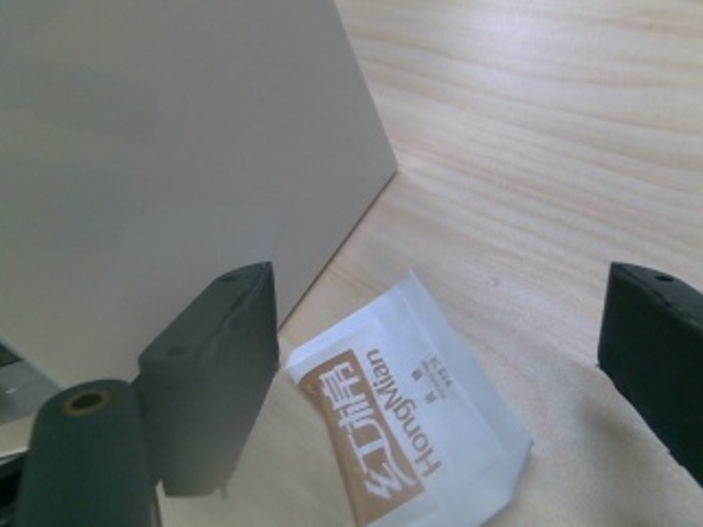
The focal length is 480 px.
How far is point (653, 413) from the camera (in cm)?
8.3
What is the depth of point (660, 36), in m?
0.184
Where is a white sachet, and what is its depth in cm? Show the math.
Pixel: (409, 424)
Edge pixels: (341, 466), (483, 375)
Apparent size = √((483 - 341)² + (466 - 375)²) = 169 px
Physical size ≈ 4.7 cm
Distance from the camera = focal length · physical size / apparent size = 480 · 4.7 / 169 = 13.3 cm
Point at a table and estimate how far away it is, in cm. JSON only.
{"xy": [638, 132], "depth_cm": 16.3}
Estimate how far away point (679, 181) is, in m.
0.149
